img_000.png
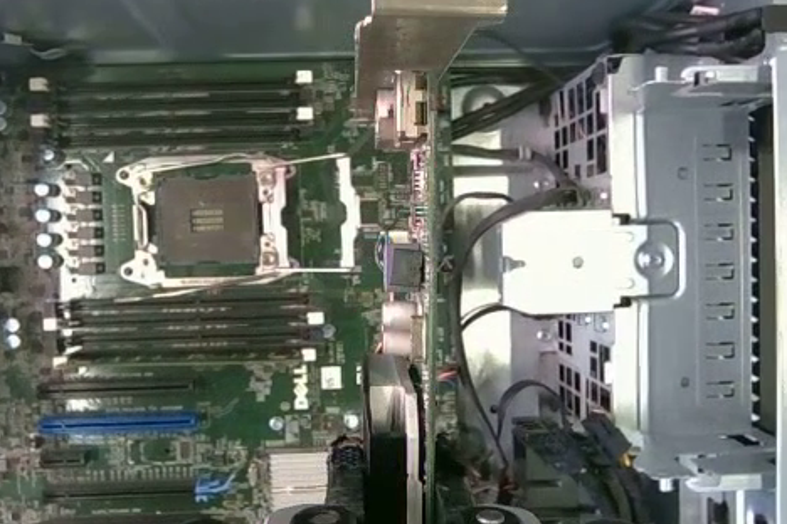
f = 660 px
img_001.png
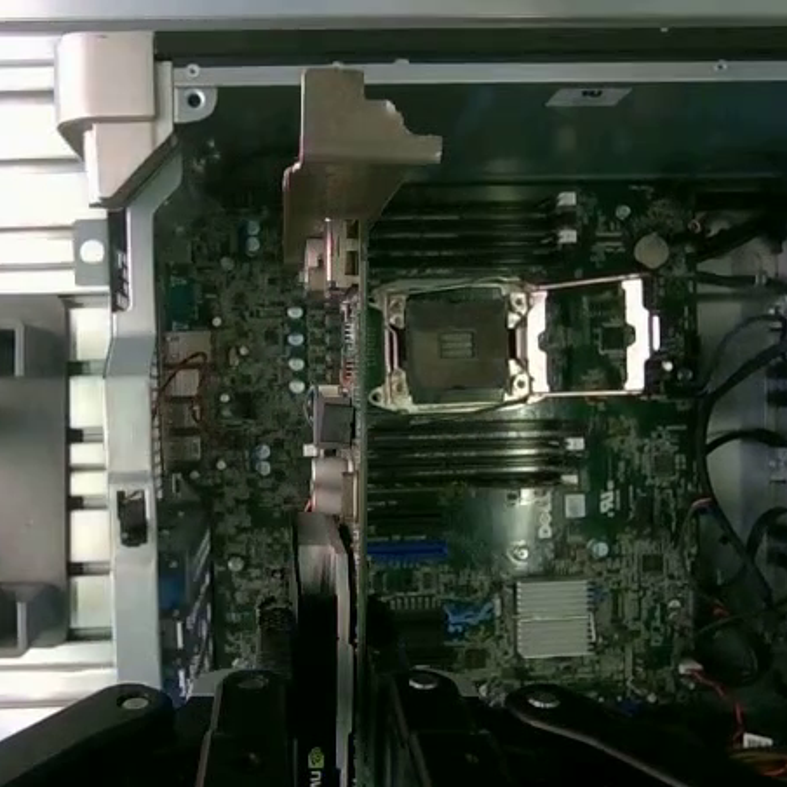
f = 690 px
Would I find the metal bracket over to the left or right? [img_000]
Right

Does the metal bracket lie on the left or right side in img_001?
Left

